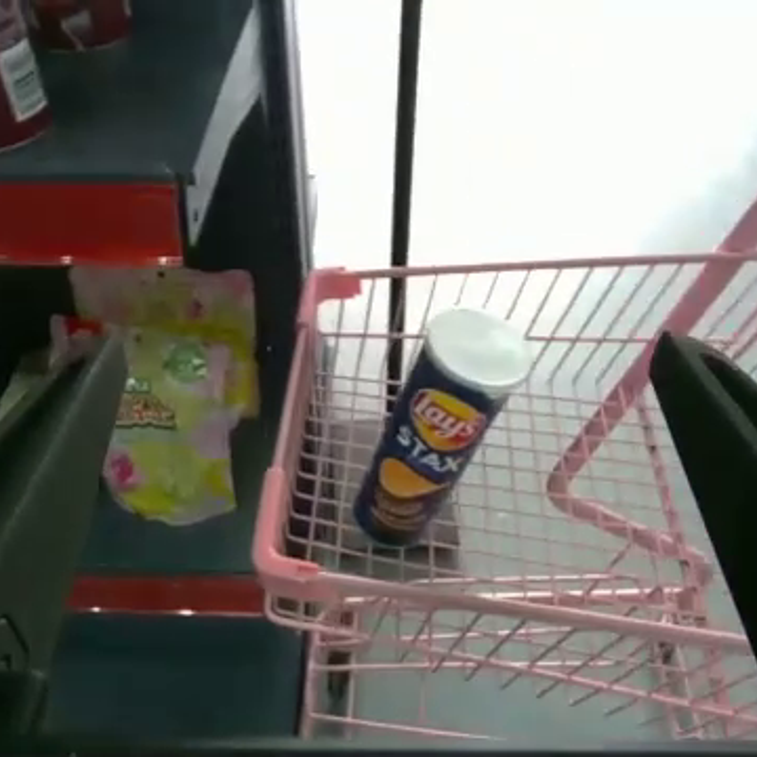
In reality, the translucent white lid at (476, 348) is 65 mm wide.
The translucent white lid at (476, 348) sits 417 mm from the camera.
